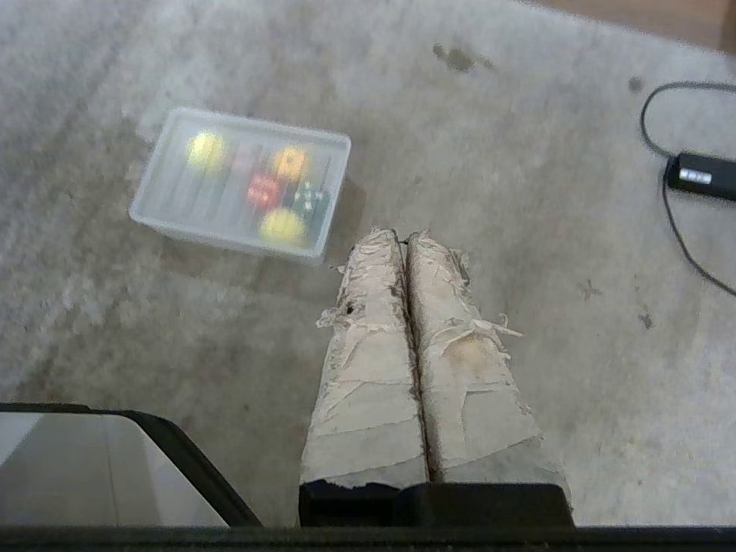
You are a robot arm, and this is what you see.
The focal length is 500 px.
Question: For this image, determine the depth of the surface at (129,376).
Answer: 66.4cm

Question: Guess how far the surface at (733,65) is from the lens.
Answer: 78.7cm

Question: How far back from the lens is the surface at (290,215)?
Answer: 67.3cm

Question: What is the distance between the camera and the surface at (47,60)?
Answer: 82.9cm

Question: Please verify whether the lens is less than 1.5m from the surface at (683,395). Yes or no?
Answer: yes

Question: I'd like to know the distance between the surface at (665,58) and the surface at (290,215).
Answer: 65.0cm

